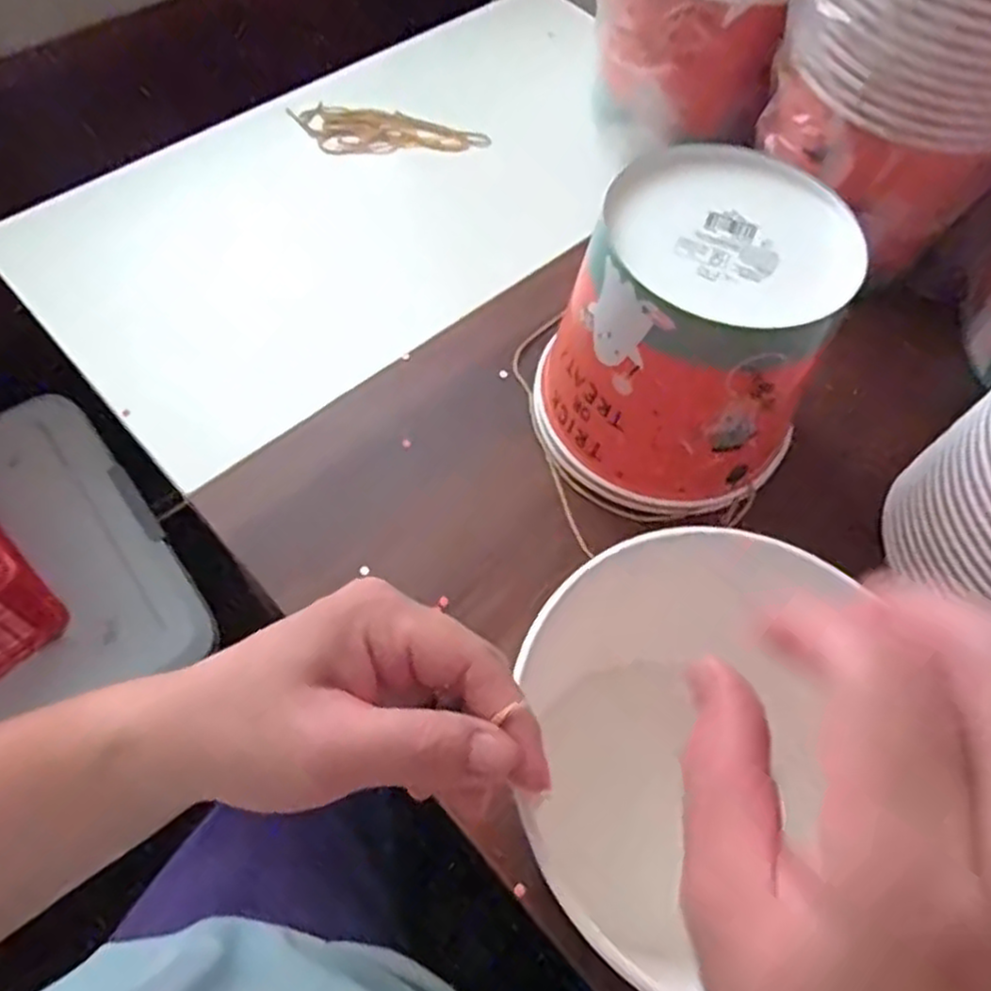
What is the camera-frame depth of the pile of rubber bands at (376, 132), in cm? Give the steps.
Edges: (296, 123), (491, 141)
True size across the line of sight: about 16.4 cm
Apparent size = sqrt((491 - 296)^2 + (141 - 123)^2) = 196 px
Focal length: about 750 px
Depth = focal length * true size / apparent size = 750 * 16.4 / 196 = 62.8 cm
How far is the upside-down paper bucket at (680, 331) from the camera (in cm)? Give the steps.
Edges: (772, 156), (611, 506)
True size across the line of sight: about 22.0 cm
Apparent size = sqrt((772 - 611)^2 + (506 - 156)^2) = 385 px
Depth = focal length * true size / apparent size = 750 * 22.0 / 385 = 42.9 cm
